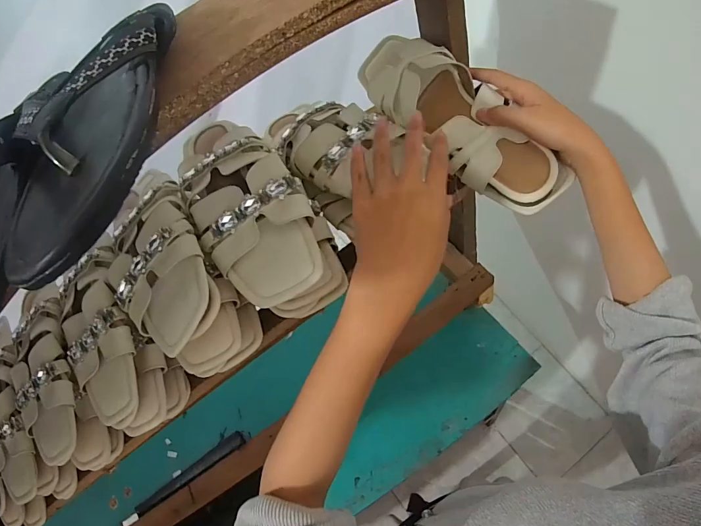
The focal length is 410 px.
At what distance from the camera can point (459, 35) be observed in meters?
0.364

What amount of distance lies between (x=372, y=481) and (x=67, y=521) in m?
0.896

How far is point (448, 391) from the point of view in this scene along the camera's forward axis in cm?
71.6

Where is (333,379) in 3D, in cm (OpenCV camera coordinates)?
(-1.4, 8.6, 29.3)

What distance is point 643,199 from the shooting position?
55.5 cm

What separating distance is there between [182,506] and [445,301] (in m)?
0.539

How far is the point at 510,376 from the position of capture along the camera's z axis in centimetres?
69.7

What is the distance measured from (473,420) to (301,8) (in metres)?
0.689

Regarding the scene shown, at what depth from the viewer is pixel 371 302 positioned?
0.953ft

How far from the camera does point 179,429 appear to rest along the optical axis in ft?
2.658

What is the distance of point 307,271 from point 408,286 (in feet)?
0.267

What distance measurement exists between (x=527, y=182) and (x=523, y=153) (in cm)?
2.7

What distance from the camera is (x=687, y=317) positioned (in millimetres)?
257

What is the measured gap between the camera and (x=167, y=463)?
788mm

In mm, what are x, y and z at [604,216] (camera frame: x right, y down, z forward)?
(225, -44, 310)

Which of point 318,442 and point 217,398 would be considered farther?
point 217,398

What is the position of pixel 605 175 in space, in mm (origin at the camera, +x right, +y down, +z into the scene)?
(219, -80, 296)

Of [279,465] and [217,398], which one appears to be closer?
[279,465]

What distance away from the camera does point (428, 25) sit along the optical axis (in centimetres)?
37.6

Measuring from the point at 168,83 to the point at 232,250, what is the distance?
0.153m
